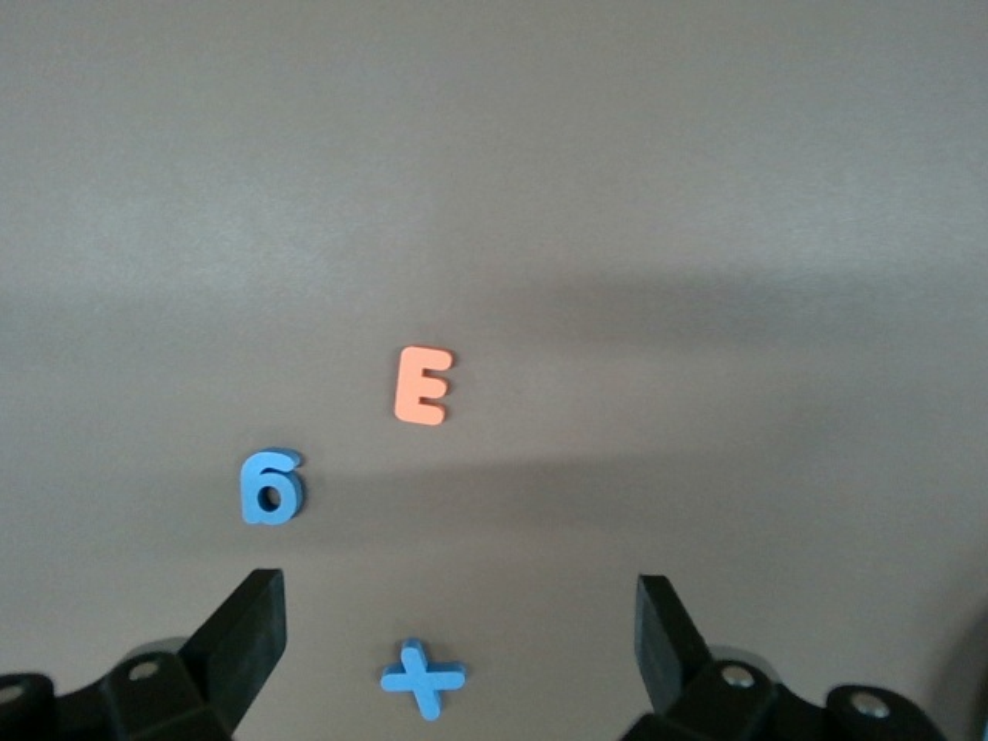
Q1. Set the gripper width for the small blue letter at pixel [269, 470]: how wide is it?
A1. approximately 25 mm

